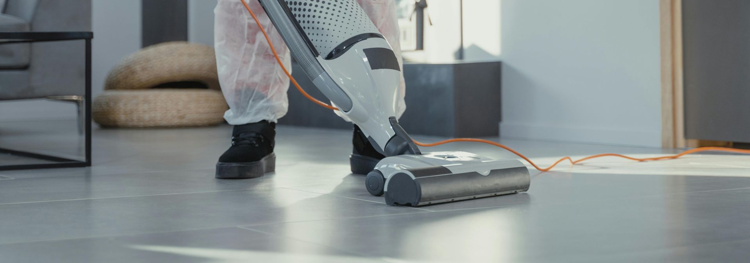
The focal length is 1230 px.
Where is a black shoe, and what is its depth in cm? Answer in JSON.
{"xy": [249, 152], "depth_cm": 299.9}
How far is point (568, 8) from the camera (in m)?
4.324
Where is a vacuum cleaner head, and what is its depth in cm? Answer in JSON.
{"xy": [445, 178], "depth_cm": 246.2}
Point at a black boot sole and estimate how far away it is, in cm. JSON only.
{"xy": [246, 169], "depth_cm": 295.5}
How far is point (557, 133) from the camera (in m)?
4.421
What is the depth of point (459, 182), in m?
2.490
